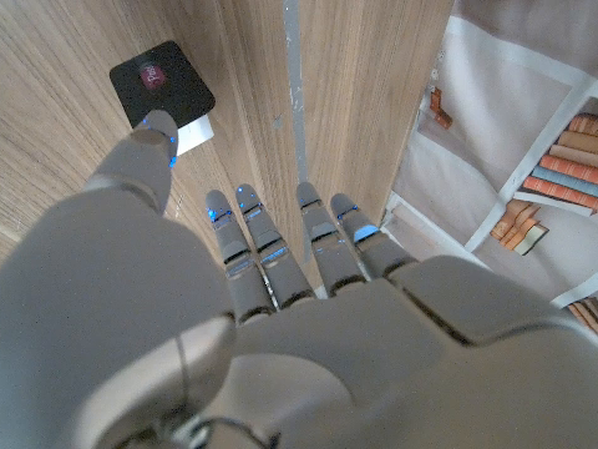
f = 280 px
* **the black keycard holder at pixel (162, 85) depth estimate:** 21.4 centimeters.
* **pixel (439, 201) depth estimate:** 65.0 centimeters.
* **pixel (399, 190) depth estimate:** 73.0 centimeters.
